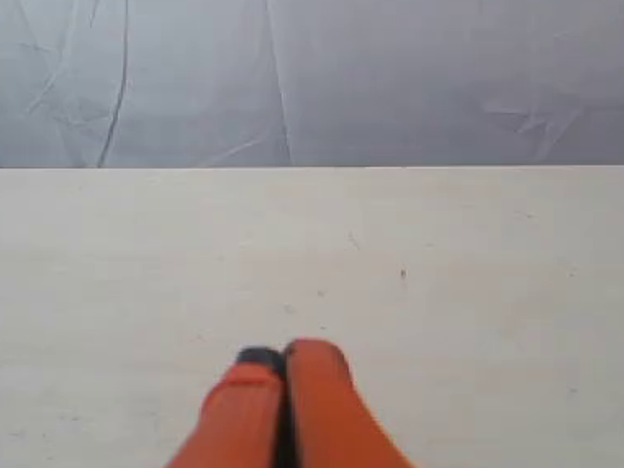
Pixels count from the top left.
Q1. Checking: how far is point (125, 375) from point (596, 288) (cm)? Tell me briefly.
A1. It comes to 29.1 centimeters.

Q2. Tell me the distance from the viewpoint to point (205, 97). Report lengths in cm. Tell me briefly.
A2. The camera is 86.3 centimeters from point (205, 97).

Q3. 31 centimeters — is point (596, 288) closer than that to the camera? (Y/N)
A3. N

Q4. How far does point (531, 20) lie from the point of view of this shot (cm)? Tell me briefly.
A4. Depth: 73.5 centimeters.

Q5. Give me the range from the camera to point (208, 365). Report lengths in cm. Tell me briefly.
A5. 47.6 centimeters, roughly.

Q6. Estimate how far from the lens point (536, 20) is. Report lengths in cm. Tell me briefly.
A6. Roughly 73.3 centimeters from the viewpoint.

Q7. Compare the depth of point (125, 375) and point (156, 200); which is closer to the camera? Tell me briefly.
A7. The closer one is point (125, 375).

